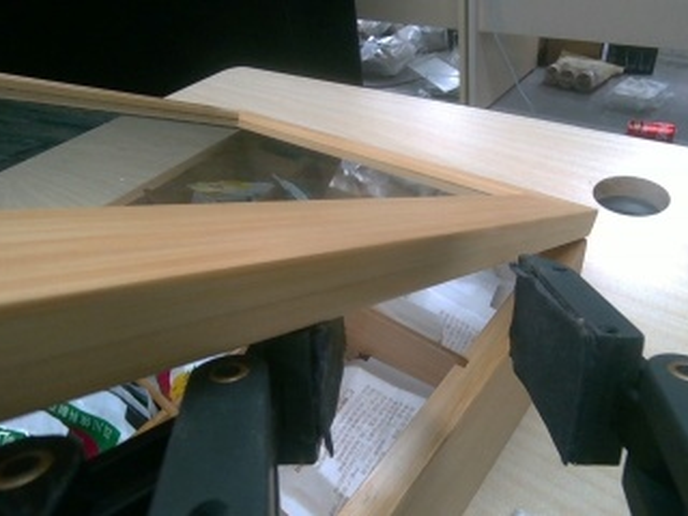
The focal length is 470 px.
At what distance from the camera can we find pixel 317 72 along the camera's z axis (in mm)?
1320

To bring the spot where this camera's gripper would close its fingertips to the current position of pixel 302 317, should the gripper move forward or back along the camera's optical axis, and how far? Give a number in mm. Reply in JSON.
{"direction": "back", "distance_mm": 37}

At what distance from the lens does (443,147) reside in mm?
400

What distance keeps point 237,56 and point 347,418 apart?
113.2 centimetres

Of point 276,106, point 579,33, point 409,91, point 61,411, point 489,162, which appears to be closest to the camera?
point 61,411

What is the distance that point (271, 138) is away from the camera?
0.31m

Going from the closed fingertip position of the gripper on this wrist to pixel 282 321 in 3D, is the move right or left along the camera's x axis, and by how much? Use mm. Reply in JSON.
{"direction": "left", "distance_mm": 28}

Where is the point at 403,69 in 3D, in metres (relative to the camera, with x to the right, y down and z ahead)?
(0.273, -0.855, 2.105)

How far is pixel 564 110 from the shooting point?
5.412ft

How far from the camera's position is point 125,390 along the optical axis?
0.17 m

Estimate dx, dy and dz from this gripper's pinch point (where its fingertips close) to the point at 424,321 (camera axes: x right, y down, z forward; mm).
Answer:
(10, 16, 55)

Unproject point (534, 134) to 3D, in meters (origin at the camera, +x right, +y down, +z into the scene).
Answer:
(0.166, -0.108, 0.393)

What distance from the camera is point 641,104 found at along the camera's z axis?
5.110 feet

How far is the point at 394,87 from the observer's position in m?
2.02

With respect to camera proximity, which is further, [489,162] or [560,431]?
[489,162]

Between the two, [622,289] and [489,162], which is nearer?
[622,289]

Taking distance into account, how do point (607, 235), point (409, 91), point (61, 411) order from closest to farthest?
point (61, 411) < point (607, 235) < point (409, 91)

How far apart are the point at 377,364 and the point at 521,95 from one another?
6.086ft

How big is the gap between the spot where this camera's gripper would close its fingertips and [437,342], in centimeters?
5.7

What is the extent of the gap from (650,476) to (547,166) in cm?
33.0

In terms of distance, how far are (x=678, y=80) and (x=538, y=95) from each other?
1.788 ft

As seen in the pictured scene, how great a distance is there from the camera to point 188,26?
104.1 cm

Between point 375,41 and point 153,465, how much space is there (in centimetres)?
241.2

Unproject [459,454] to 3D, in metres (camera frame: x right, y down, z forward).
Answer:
(0.038, 0.064, 0.149)

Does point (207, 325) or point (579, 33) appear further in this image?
point (579, 33)

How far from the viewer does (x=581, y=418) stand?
2.76 inches

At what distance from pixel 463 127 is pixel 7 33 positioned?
2.842ft
